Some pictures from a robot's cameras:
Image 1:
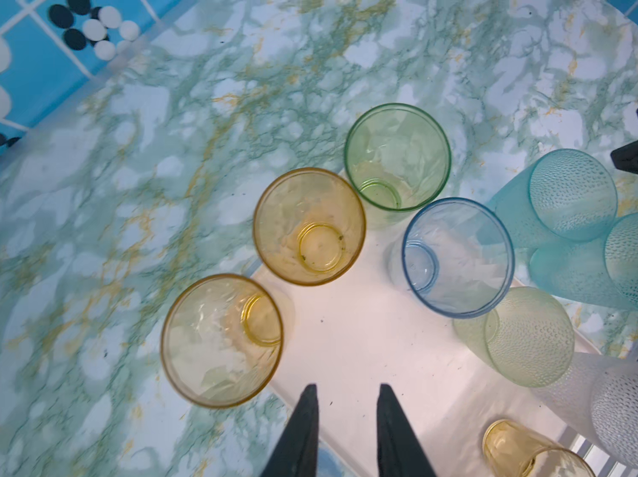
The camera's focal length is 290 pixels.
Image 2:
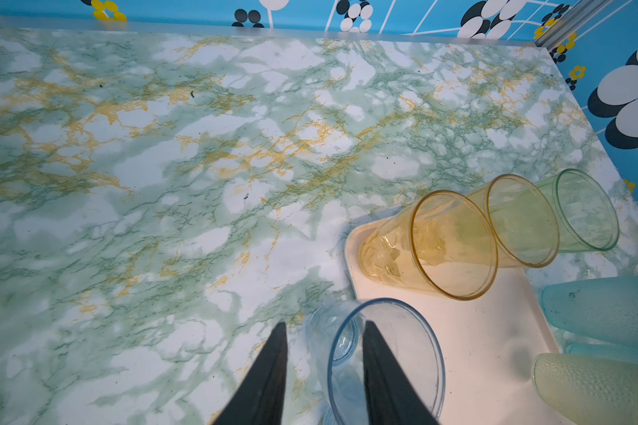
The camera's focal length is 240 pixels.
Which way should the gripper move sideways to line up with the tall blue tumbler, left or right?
right
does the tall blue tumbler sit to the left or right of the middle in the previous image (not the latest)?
right
